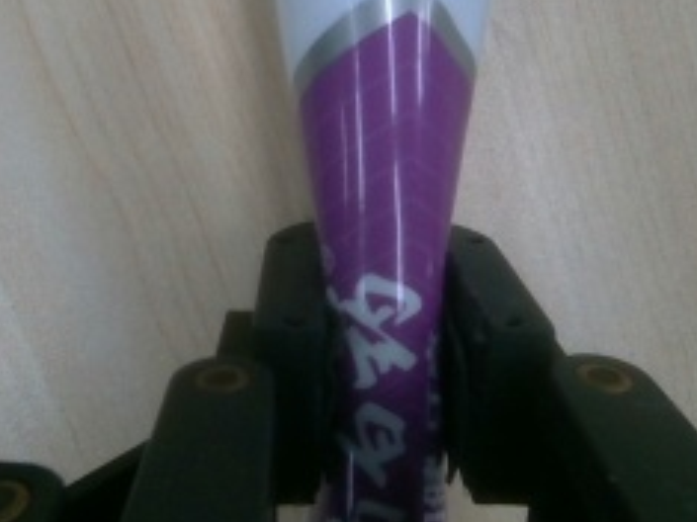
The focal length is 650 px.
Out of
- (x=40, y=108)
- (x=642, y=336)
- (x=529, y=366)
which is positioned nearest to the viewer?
(x=529, y=366)

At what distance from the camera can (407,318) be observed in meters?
0.078

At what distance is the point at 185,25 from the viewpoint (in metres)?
0.095

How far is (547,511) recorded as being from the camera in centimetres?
7.0

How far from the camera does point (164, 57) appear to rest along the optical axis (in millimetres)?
95

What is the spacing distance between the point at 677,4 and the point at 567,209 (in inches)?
1.45

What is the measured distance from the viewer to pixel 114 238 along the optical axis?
10.1 centimetres

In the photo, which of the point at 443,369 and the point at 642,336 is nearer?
the point at 443,369

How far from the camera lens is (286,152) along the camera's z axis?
101mm

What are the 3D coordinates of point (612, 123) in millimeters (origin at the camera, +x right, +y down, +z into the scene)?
(43, -23, 108)

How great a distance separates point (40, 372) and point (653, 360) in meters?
0.107

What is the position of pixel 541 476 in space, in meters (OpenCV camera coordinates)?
(0.021, 0.023, 0.072)

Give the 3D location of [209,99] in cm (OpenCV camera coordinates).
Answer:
(-2.2, -2.5, 9.8)

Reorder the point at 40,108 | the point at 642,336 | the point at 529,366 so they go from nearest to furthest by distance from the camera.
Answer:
the point at 529,366 → the point at 40,108 → the point at 642,336

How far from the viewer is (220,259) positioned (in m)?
0.104

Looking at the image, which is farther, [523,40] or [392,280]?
[523,40]

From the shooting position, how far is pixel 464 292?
81 millimetres

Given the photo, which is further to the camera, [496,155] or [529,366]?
[496,155]

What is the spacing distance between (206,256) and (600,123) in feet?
0.224

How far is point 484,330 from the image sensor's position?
74mm

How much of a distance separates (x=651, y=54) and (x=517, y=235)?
0.119 feet

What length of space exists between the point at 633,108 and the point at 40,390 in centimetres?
10.9
